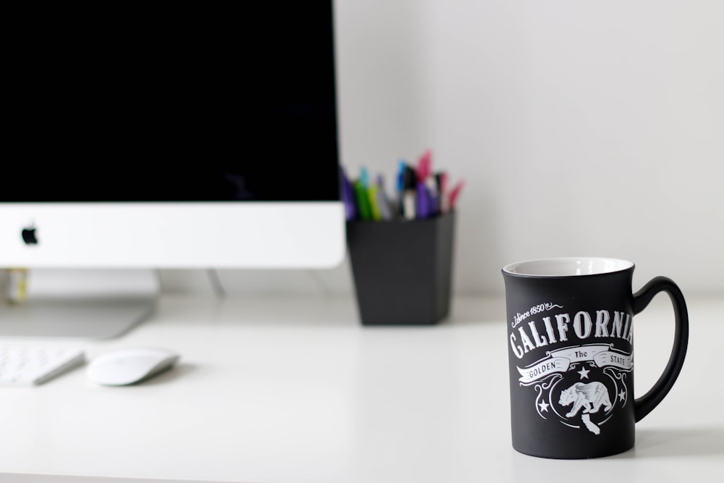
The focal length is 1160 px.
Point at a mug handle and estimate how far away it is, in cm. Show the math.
Pixel: (678, 346)
Edge pixels: (640, 420), (669, 278)
Apparent size = sqrt((669 - 640)^2 + (420 - 278)^2) = 145 px
Actual size ≈ 9.4 cm
Distance from the camera = focal length * actual size / apparent size = 1160 * 9.4 / 145 = 75.2 cm
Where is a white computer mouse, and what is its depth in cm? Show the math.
Pixel: (129, 366)
Edge pixels: (85, 373), (179, 356)
Apparent size = sqrt((179 - 85)^2 + (373 - 356)^2) = 96 px
Actual size ≈ 7.7 cm
Distance from the camera = focal length * actual size / apparent size = 1160 * 7.7 / 96 = 93.0 cm
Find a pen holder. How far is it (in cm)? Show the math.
Pixel: (402, 269)
Edge pixels: (400, 324), (402, 219)
Apparent size = sqrt((402 - 400)^2 + (324 - 219)^2) = 105 px
Actual size ≈ 9.6 cm
Distance from the camera = focal length * actual size / apparent size = 1160 * 9.6 / 105 = 106.1 cm
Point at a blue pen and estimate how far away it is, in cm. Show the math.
Pixel: (348, 196)
Edge pixels: (342, 168), (352, 219)
Apparent size = sqrt((352 - 342)^2 + (219 - 168)^2) = 52 px
Actual size ≈ 4.8 cm
Distance from the camera = focal length * actual size / apparent size = 1160 * 4.8 / 52 = 107.1 cm
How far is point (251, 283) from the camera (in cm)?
126.8
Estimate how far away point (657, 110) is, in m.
1.133
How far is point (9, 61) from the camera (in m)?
1.121
